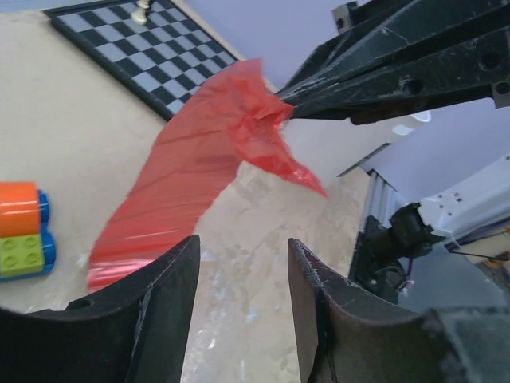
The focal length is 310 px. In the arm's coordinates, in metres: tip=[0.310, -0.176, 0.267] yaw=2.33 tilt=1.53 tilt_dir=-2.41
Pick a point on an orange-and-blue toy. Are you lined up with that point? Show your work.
Orange-and-blue toy: pixel (27, 243)
Where the gripper would land if lowered vertically: (123, 352)
Gap right in the image ≈ -0.116 m
Gap up in the image ≈ 0.072 m
Image right, in the arm's axes = (cos(yaw), sin(yaw)) = (cos(2.33), sin(2.33)) = (-0.688, 0.725)
Image up, in the arm's axes = (-sin(yaw), cos(yaw)) = (-0.725, -0.688)
Move = gap right × image right + gap up × image up = -0.116 × (-0.688, 0.725) + 0.072 × (-0.725, -0.688) = (0.028, -0.134) m
New position = tip + move = (0.310, -0.176) + (0.028, -0.134) = (0.338, -0.310) m
Length of the move = √(0.028² + (-0.134)²) = 0.137 m
Lined up (within 0.02 m)? 0.137 ≥ 0.02, so no
